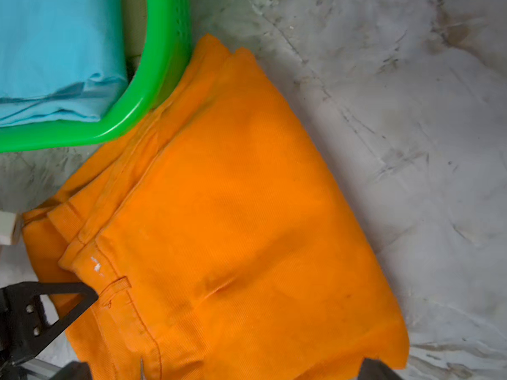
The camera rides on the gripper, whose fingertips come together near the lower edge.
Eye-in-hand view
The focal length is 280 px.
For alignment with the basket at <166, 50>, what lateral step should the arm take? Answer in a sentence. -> Lining my fingers up with the basket at <166, 50> takes a sideways move of 3 centimeters to the left.
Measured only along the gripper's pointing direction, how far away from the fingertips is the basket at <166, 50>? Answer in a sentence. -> The basket at <166, 50> lies ahead of the gripper tips, along the gripper axis, by 11 centimeters.
